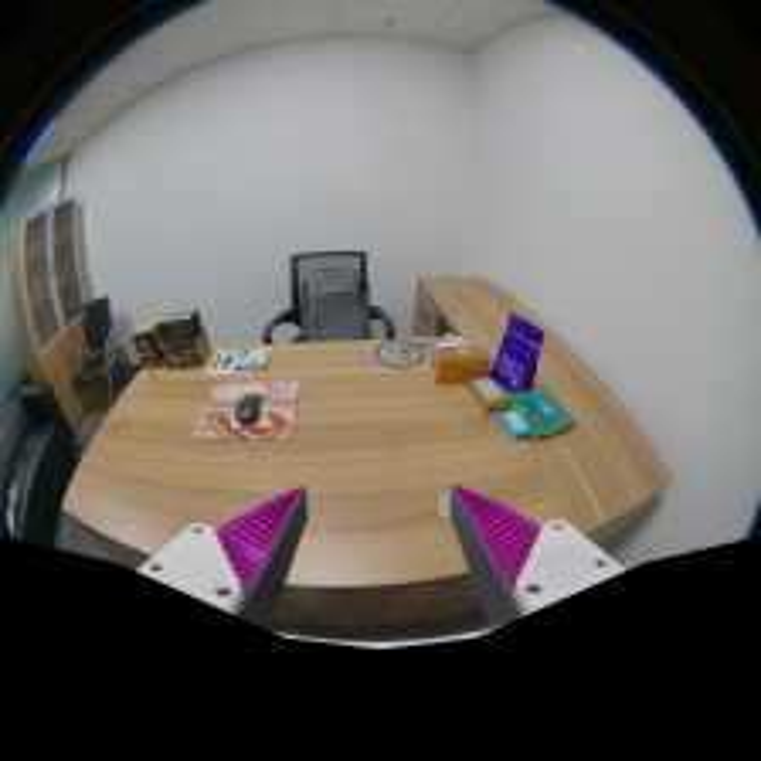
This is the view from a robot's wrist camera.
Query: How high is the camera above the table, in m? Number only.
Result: 0.465
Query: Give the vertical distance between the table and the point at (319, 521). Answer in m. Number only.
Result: 0.000
